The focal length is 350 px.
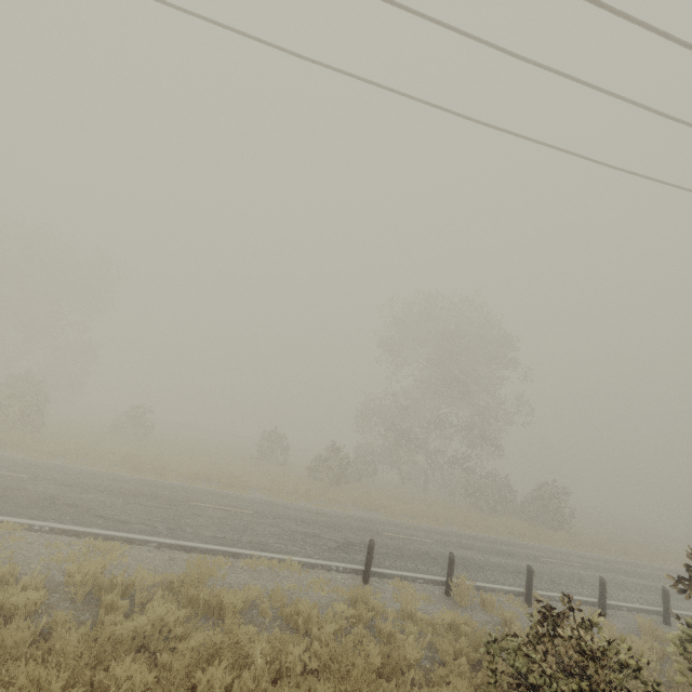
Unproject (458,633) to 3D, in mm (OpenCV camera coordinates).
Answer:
(2439, 6197, 7469)

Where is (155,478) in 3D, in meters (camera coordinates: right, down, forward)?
(-9.01, 6.25, 16.33)

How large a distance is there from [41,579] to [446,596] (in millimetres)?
9255

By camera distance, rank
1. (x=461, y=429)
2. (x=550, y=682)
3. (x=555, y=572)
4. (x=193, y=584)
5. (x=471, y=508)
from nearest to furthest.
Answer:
(x=550, y=682)
(x=193, y=584)
(x=555, y=572)
(x=461, y=429)
(x=471, y=508)

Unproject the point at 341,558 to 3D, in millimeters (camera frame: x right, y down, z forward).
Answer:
(-144, 6289, 10242)

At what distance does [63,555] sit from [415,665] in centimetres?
728

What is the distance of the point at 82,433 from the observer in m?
23.2

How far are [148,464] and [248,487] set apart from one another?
531cm

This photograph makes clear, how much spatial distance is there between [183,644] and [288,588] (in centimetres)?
345

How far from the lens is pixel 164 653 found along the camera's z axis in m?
5.01

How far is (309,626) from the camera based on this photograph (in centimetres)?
638

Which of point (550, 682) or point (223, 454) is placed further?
point (223, 454)

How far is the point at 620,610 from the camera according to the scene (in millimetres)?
11305

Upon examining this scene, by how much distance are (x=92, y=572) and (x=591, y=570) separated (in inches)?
728

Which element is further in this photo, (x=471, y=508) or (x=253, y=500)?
(x=471, y=508)

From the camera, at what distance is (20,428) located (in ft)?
64.8

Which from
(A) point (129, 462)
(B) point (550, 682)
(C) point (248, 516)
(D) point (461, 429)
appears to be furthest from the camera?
(D) point (461, 429)

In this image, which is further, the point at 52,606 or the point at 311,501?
the point at 311,501

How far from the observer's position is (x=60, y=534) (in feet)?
27.0

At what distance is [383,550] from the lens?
11.6 meters
